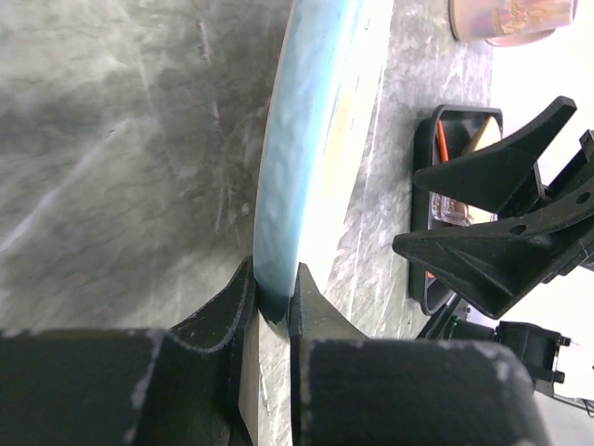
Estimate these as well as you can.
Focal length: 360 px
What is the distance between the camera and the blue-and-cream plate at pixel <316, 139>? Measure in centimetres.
8.7 centimetres
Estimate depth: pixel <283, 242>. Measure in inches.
3.9 inches
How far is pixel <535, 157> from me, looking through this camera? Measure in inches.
10.7 inches
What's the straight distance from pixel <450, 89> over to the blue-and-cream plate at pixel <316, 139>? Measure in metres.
0.440 metres
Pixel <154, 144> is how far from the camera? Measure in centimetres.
16.2 centimetres
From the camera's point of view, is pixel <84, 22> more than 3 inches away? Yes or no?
yes
